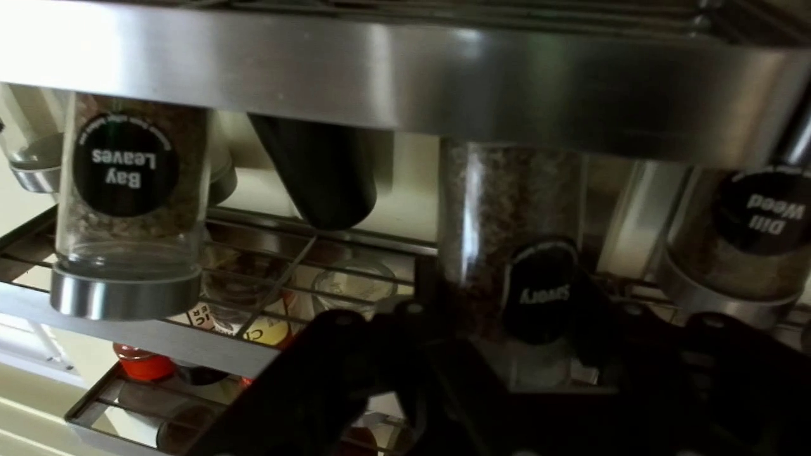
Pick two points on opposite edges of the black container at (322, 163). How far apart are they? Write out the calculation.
True size ~ 3.4 cm
Opposite edges: (282, 180), (356, 141)
Size in pixels = sqrt((356 - 282)**2 + (180 - 141)**2) = 84 px
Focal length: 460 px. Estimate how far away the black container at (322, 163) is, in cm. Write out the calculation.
Depth = focal length * true size / size in pixels = 460 * 3.4 / 84 = 18.6 cm
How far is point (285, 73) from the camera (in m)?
0.112
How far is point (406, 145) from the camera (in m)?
0.209
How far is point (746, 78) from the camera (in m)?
0.086
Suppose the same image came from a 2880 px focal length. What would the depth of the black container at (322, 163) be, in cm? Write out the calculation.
Depth = focal length * true size / size in pixels = 2880 * 3.4 / 84 = 116.6 cm
